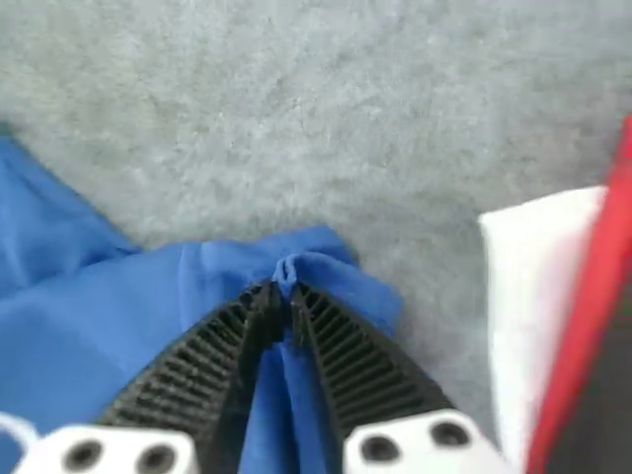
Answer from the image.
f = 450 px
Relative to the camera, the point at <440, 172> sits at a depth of 151 mm.
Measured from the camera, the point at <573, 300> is 141 mm away.
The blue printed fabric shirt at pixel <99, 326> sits 151 mm from the camera.
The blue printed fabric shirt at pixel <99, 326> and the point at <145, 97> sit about 80 mm from each other.
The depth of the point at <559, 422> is 137 mm.
